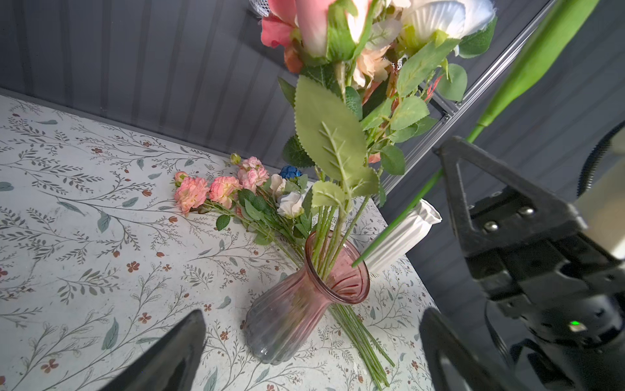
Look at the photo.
Operator: If the picture were gradually cropped from its right side, which of the vase or the pink rose at pixel (189,196) would survive longer?
Robot: The pink rose.
Operator: In which direction, rightward or leftward from the camera, would a sideways sweep of the vase bring it into contact with the pink rose at pixel (189,196)?
Robot: Leftward.
